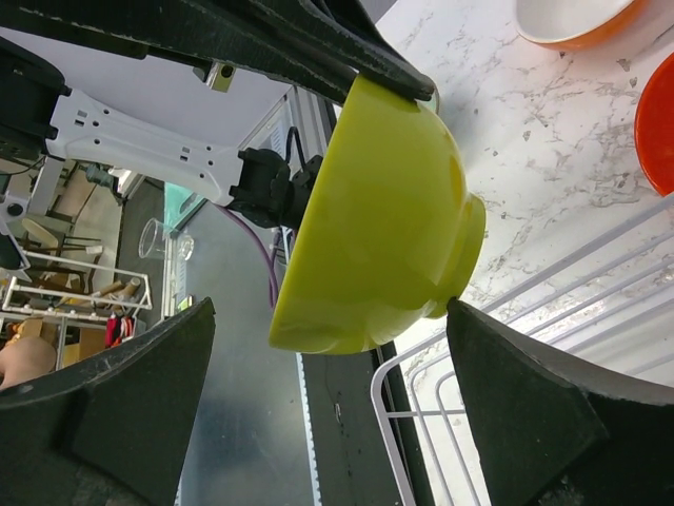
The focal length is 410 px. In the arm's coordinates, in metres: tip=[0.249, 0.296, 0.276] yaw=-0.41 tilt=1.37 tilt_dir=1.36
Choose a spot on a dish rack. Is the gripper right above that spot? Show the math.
Dish rack: at (574, 324)
Where the gripper would land: (567, 376)
Error right in the image ≈ 0.013 m
Error up in the image ≈ 0.040 m
Image right, in the arm's axes = (cos(yaw), sin(yaw)) = (cos(-0.41), sin(-0.41)) = (0.917, -0.399)
Image up, in the arm's axes = (-sin(yaw), cos(yaw)) = (0.399, 0.917)
Move = error right × image right + error up × image up = 0.013 × (0.917, -0.399) + 0.040 × (0.399, 0.917) = (0.028, 0.031) m
Target = tip + move = (0.249, 0.296) + (0.028, 0.031) = (0.277, 0.327) m
Length of the move = √(0.028² + 0.031²) = 0.042 m
Lined up (within 0.02 m)? 0.042 ≥ 0.02, so no
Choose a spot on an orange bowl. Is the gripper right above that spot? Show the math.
Orange bowl: at (654, 121)
Where the gripper would land: (567, 376)
Error right in the image ≈ 0.106 m
Error up in the image ≈ 0.164 m
Image right, in the arm's axes = (cos(yaw), sin(yaw)) = (cos(-0.41), sin(-0.41)) = (0.917, -0.399)
Image up, in the arm's axes = (-sin(yaw), cos(yaw)) = (0.399, 0.917)
Move = error right × image right + error up × image up = 0.106 × (0.917, -0.399) + 0.164 × (0.399, 0.917) = (0.163, 0.108) m
Target = tip + move = (0.249, 0.296) + (0.163, 0.108) = (0.412, 0.404) m
Length of the move = √(0.163² + 0.108²) = 0.196 m
Lined up (within 0.02 m)? 0.196 ≥ 0.02, so no
